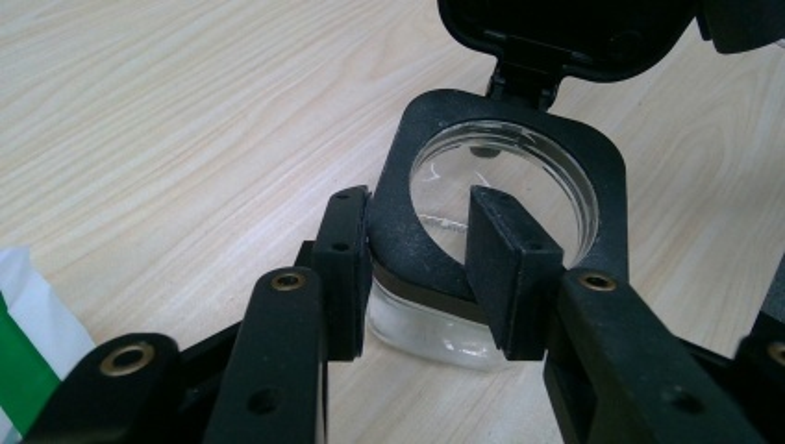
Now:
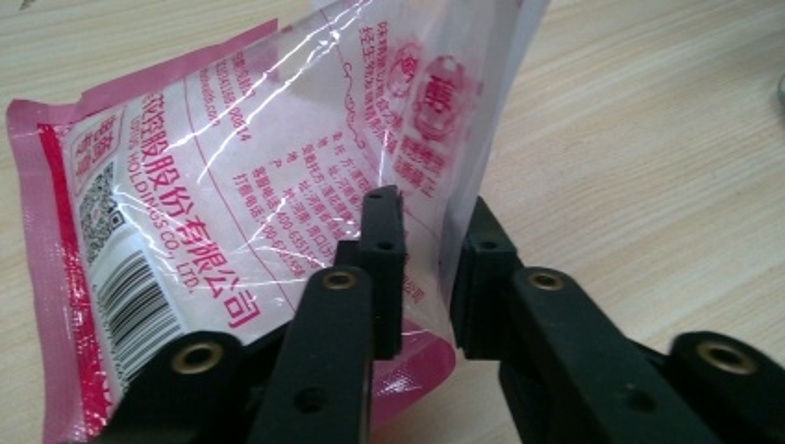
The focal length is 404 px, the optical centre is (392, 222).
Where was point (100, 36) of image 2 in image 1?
out of view
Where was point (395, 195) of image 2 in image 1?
on the gripper
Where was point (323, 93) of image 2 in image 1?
out of view
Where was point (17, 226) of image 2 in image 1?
out of view
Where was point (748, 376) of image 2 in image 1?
on the gripper
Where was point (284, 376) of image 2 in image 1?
on the gripper
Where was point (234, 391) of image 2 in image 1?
on the gripper
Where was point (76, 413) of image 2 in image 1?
out of view
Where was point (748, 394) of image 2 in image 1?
on the gripper
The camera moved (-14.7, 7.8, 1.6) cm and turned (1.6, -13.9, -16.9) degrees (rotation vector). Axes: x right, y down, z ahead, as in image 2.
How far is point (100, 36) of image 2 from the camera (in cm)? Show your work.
Same point in image 1: out of view, so can't triangulate
Estimated depth ≈ 19.6 cm
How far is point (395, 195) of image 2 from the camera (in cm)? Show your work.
Same point in image 1: it moves with the camera, so can't triangulate
Estimated depth ≈ 10.2 cm
